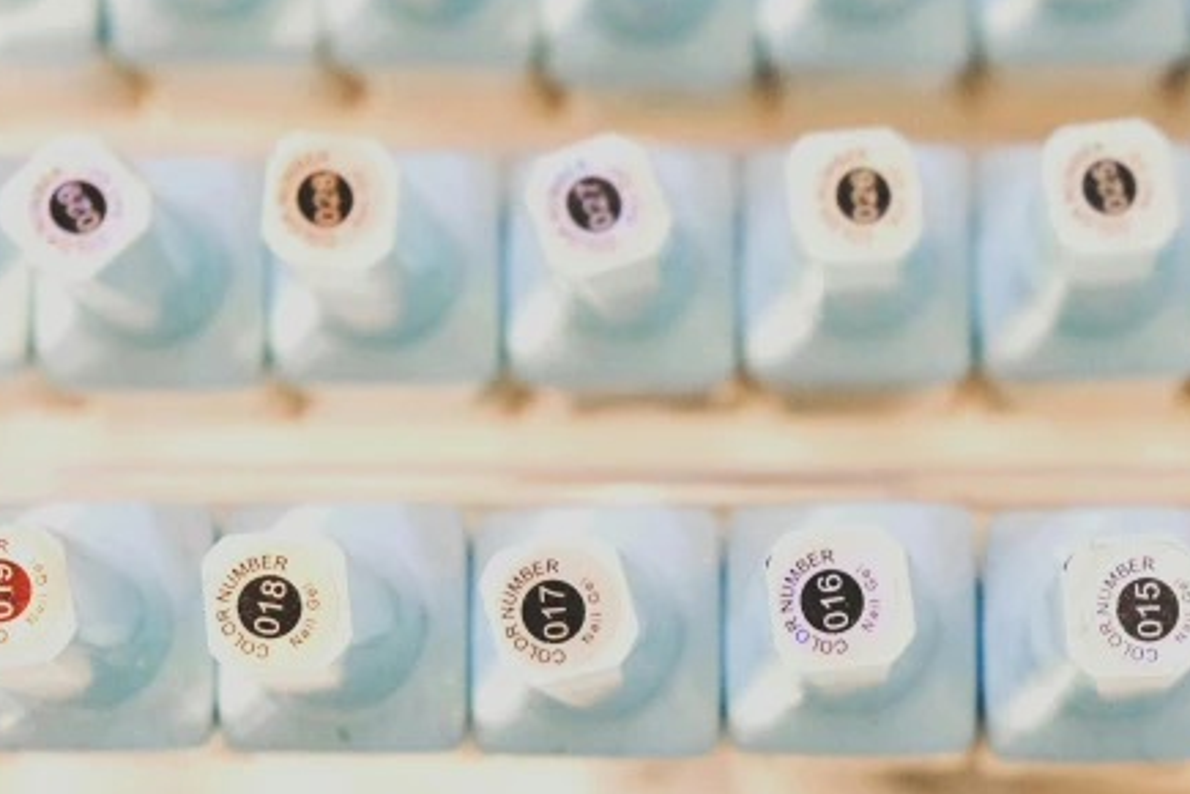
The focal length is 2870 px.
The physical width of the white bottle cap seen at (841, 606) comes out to 1.5 cm.
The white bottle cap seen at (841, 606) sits 26.0 cm from the camera.
